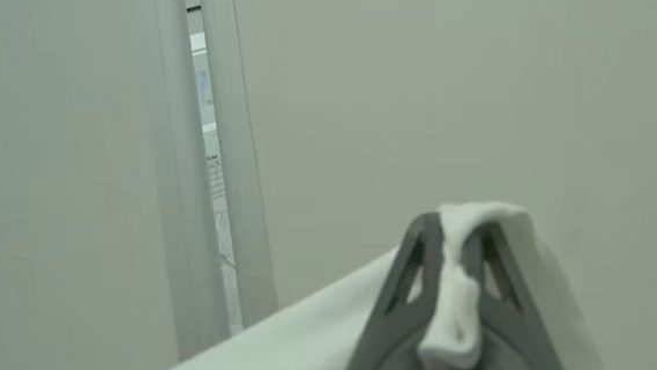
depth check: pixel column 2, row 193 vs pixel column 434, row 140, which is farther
Pixel column 2, row 193.
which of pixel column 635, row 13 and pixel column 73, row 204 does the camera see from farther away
Pixel column 73, row 204.
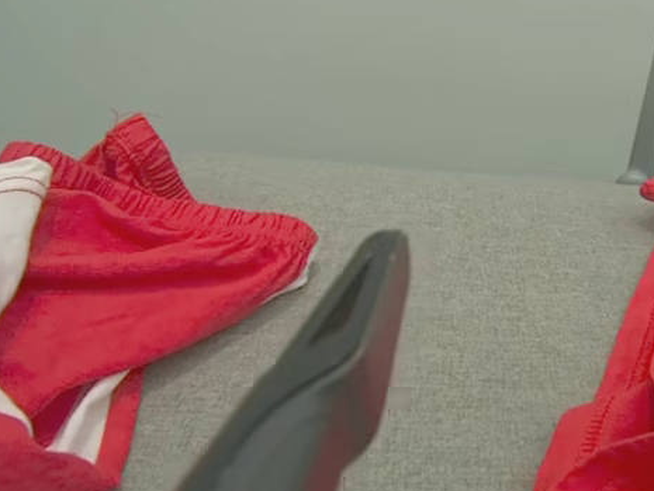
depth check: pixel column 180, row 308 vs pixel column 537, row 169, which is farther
Pixel column 537, row 169.
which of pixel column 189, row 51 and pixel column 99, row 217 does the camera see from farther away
Pixel column 189, row 51.
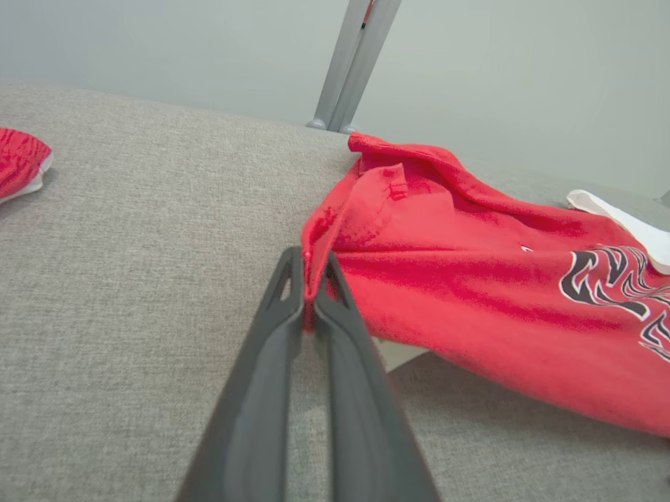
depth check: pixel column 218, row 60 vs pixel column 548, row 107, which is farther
Pixel column 548, row 107.
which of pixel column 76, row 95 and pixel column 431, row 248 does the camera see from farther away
Pixel column 76, row 95.
